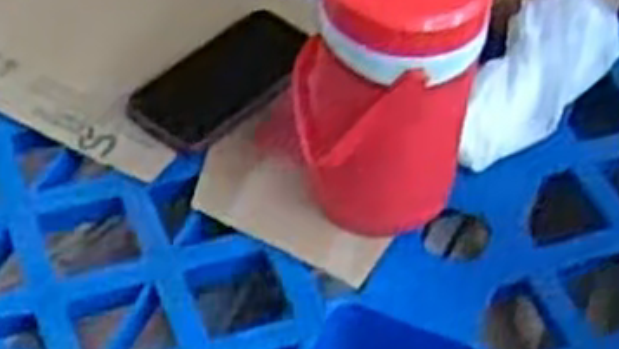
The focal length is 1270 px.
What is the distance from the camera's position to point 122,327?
2.840ft

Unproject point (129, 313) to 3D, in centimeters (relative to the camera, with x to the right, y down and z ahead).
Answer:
(-12.4, 9.5, 87.2)

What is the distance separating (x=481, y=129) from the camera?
962 millimetres

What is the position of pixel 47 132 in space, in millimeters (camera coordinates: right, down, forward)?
(-197, -31, 957)

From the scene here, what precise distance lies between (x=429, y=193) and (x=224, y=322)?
0.241 meters

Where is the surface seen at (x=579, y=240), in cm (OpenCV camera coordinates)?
(20.3, 5.0, 95.3)

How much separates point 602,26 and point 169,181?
363 millimetres

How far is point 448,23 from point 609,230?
9.44 inches

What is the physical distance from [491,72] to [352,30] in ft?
0.688

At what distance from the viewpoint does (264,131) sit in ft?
3.240

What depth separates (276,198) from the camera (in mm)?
927

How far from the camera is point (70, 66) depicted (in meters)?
1.019

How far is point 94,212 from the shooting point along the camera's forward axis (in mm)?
927

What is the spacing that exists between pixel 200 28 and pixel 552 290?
366mm

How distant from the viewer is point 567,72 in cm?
96.5

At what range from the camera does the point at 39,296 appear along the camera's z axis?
34.08 inches

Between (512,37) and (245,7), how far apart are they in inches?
8.81

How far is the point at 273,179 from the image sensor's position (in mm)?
930
